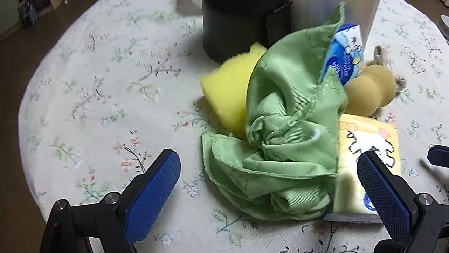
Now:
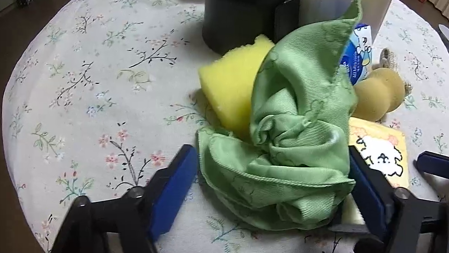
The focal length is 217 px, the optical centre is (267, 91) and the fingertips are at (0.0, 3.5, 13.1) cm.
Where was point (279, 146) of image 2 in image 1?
[269, 144]
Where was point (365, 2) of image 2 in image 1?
[351, 5]
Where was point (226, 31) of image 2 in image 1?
[223, 42]
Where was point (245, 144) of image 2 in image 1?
[243, 143]
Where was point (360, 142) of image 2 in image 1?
[350, 137]
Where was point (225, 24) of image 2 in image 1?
[221, 35]
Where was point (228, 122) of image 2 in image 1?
[228, 125]
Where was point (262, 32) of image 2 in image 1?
[256, 40]
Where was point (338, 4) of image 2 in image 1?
[326, 8]
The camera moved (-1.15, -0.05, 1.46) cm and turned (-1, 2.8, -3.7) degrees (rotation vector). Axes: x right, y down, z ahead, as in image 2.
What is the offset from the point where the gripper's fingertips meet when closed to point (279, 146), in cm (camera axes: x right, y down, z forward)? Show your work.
Match in image 1: (269, 144)
Lens distortion: small
With the camera's turn undone = (269, 144) rotated by (1, -2.8, 3.7) degrees = (255, 140)
Parallax in x = 255 − 279 = -24 px
Pixels from centre = 255 − 267 = -12 px
Depth = (focal length × move right − pixels from centre × move ahead) ÷ parallax = (217 × (-1.15) − (-12) × 1.46) ÷ (-24) = (-249.55 − (-17.52)) ÷ (-24) = -232.03 ÷ (-24) = 9.7 cm
Right of the camera = (x − centre x) × depth ÷ focal length = (279 − 267) × 9.7 ÷ 217 = 0.5 cm
Down from the camera = (y − centre y) × depth ÷ focal length = (146 − 91) × 9.7 ÷ 217 = 2.5 cm
Offset = (right, down, depth) − fingertips = (0.5, 2.5, 9.7) − (0.0, 3.5, 13.1) = (0.5, -1.0, -3.4) cm
Between the fingers? no
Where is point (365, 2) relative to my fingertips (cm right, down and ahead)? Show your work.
Match in image 1: (351, 5)
Lens distortion: too large to triangulate
Depth ≈ 16.9 cm
Right of the camera ≈ 8.9 cm
Down from the camera ≈ -8.0 cm
Offset = (right, down, depth) − fingertips = (8.9, -8.0, 16.9) − (0.0, 3.5, 13.1) = (8.9, -11.5, 3.8) cm
Between the fingers? no
